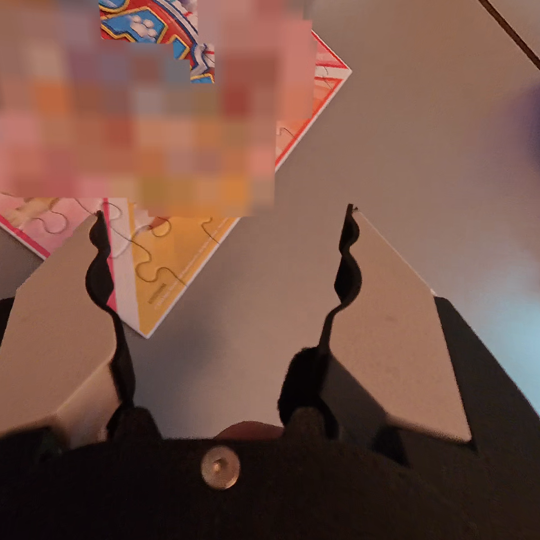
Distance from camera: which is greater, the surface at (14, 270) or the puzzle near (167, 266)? the puzzle near (167, 266)
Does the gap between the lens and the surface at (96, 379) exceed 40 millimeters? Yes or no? yes
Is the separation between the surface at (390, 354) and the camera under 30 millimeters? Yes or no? no
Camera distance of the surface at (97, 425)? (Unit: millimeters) 68 millimeters
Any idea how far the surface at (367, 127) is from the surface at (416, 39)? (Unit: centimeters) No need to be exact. 14 centimeters
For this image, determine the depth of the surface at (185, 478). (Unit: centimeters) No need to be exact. 5 centimeters
